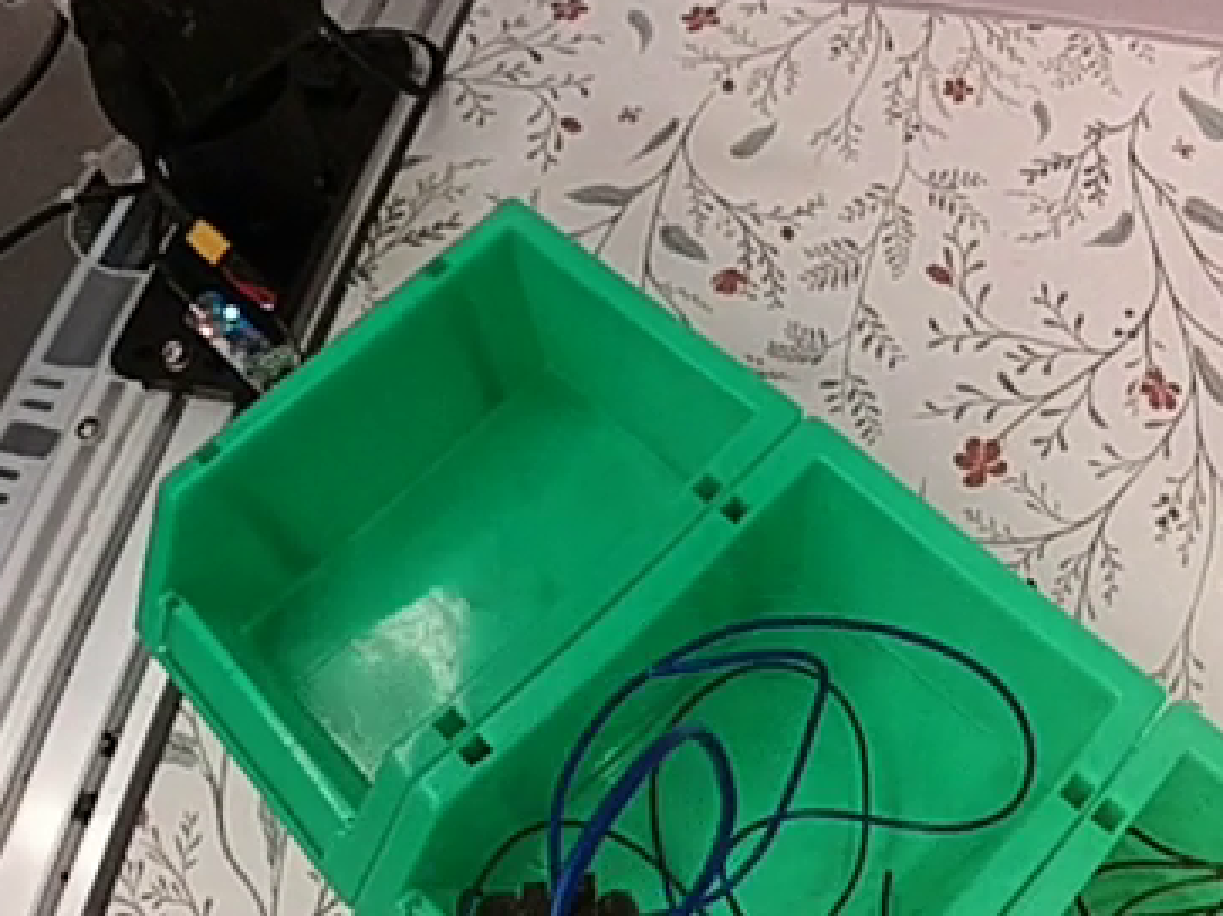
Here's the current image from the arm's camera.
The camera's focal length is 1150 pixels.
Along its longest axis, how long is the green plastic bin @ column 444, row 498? Around 0.181m.
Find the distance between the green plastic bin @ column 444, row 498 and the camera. Around 0.391m.
